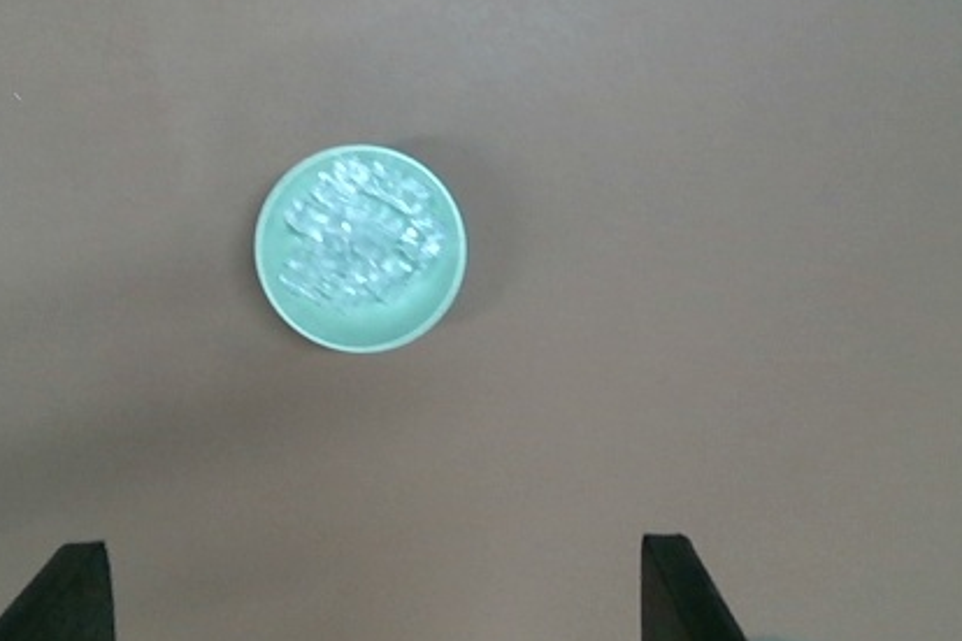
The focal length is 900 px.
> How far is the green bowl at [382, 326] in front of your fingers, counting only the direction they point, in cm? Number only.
43.6
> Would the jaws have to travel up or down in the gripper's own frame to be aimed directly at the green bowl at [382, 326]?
down
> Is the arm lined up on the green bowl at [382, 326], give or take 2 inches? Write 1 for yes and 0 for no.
0
